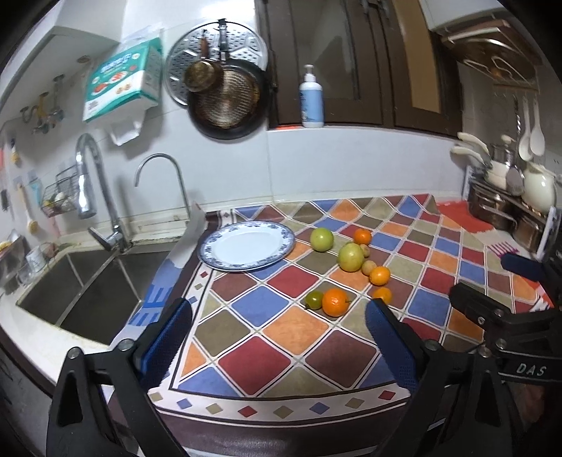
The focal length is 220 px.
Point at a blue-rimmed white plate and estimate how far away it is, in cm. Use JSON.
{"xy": [246, 246], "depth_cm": 49.1}
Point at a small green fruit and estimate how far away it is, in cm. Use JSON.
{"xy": [313, 299], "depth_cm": 30.4}
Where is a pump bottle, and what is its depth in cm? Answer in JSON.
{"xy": [311, 100], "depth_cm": 48.9}
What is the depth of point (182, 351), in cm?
25.1
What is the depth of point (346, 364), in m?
0.220
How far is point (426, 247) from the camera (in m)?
0.416
